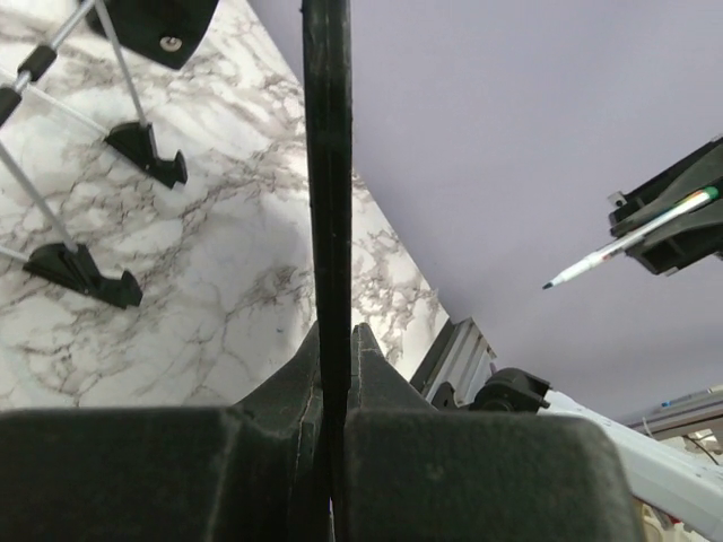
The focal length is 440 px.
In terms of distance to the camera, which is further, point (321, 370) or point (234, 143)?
point (234, 143)

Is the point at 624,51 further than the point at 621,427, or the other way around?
the point at 624,51

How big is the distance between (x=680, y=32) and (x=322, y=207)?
2.377 ft

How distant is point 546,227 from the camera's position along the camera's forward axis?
725 mm

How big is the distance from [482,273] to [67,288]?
2.115ft

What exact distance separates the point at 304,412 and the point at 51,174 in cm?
36.7

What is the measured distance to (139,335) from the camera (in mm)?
336

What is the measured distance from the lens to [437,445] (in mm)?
32

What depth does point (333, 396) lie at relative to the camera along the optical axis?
0.284ft

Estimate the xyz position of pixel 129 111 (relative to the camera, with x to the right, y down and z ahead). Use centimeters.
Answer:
(-23.2, -16.3, 43.2)

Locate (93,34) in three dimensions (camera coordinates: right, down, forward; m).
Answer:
(-0.275, -0.245, 0.443)

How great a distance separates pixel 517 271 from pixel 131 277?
24.75 inches

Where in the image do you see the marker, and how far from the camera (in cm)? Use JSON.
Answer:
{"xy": [627, 239], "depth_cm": 29.2}

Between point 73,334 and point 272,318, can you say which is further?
point 272,318

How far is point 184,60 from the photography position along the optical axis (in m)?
0.510

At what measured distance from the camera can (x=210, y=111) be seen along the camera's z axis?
21.00 inches

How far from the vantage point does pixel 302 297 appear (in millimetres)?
504

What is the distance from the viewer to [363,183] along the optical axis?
772 mm
